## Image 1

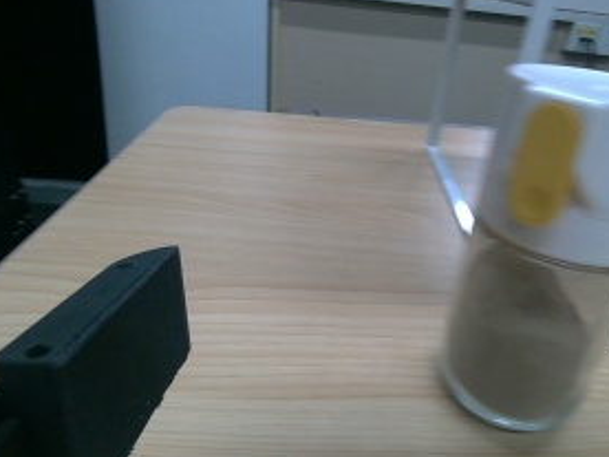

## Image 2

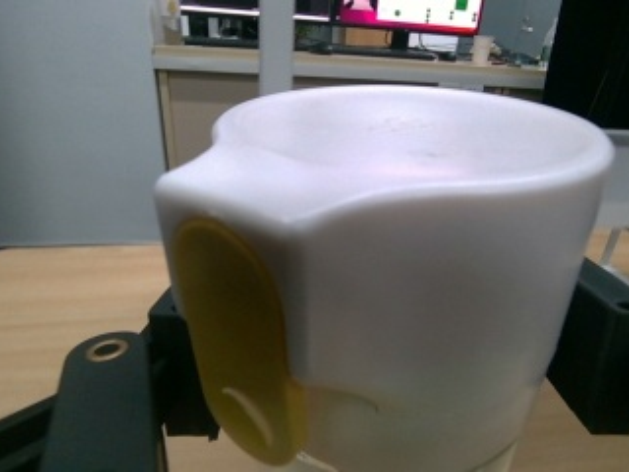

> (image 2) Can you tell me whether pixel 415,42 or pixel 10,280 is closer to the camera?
pixel 10,280
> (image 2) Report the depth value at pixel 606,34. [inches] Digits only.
48.6
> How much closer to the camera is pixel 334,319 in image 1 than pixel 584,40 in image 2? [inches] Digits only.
41.5
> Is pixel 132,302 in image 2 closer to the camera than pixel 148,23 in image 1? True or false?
true
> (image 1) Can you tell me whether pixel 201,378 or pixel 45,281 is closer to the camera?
pixel 201,378
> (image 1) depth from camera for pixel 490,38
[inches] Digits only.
53.8
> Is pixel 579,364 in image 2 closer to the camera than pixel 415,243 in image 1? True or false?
true
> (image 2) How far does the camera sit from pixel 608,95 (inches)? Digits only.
49.9
